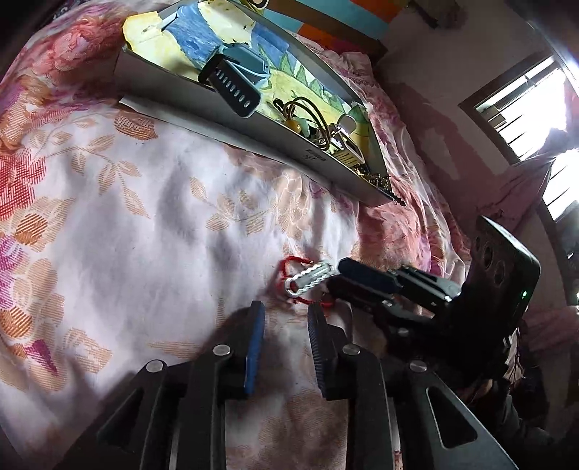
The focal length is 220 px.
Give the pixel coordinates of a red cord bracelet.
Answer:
[289, 263]

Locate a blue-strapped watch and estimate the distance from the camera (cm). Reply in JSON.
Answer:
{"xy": [235, 83], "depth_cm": 9.7}

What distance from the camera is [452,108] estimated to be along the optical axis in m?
0.85

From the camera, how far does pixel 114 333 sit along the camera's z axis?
0.215 ft

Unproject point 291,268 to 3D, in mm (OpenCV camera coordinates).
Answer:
(4, 12, 155)

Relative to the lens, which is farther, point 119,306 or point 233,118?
point 233,118

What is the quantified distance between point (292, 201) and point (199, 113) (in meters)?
0.10

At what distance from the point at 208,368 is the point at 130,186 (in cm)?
8.9

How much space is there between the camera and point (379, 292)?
0.520 feet

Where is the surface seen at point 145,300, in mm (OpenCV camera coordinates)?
(-60, 21, 80)

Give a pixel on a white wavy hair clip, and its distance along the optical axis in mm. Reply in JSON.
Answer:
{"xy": [308, 280], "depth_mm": 152}

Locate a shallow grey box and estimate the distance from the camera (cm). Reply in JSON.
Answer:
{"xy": [173, 94], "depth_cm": 10.5}

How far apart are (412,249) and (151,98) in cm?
32.6

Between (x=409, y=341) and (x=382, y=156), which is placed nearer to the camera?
(x=409, y=341)

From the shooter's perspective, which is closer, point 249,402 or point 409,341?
point 249,402

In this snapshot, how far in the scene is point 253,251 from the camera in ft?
0.43

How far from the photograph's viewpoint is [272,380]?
0.315 feet

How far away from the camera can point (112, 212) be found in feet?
0.25

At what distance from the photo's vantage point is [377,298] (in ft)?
0.51

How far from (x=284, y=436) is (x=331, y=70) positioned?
469 mm

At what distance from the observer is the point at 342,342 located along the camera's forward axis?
85mm
